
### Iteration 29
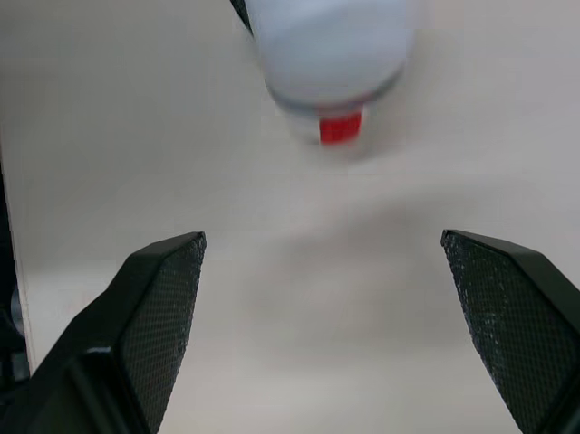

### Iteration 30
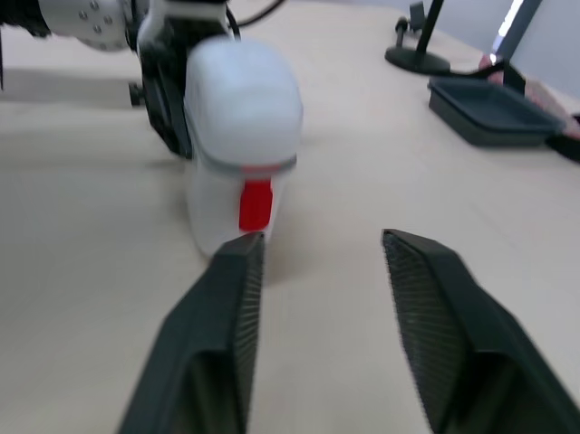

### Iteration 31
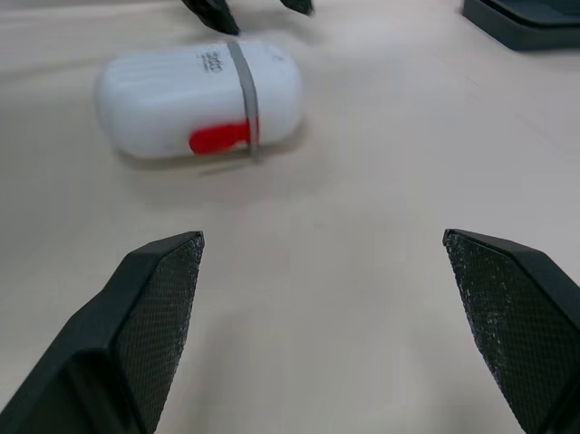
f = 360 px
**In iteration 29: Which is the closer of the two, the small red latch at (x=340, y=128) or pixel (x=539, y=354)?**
pixel (x=539, y=354)

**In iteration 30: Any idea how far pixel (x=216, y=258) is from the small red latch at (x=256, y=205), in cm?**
8.9 cm

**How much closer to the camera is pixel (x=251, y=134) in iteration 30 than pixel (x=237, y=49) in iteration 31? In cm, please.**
5.6 cm

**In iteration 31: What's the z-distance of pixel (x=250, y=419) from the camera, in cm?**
8.7 cm

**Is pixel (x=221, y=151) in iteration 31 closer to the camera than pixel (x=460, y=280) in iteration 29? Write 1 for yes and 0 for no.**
0

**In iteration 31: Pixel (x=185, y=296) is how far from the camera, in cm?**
8.6 cm

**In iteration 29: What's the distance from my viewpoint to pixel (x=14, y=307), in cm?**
20.7 cm

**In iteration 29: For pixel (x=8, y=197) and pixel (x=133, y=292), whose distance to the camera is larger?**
pixel (x=8, y=197)

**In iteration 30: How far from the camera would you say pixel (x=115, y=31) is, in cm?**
27.7 cm

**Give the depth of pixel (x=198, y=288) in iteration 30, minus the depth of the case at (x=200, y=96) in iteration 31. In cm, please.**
-10.1 cm

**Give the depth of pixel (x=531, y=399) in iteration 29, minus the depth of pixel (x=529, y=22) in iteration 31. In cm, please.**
-24.0 cm

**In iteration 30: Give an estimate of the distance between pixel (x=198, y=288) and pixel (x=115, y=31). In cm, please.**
29.0 cm

